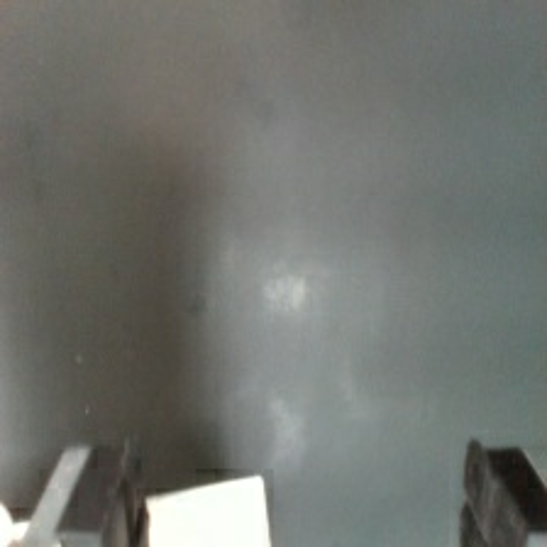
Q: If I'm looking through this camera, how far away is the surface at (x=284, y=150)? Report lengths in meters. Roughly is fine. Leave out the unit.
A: 0.12
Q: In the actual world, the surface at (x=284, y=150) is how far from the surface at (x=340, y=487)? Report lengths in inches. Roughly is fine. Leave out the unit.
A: 4
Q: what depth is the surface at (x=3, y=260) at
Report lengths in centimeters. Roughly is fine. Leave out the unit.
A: 12
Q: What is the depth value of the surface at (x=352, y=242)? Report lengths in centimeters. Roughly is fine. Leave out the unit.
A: 14
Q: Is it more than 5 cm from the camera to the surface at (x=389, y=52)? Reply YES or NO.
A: YES
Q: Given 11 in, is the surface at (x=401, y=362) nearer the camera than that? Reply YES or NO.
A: YES
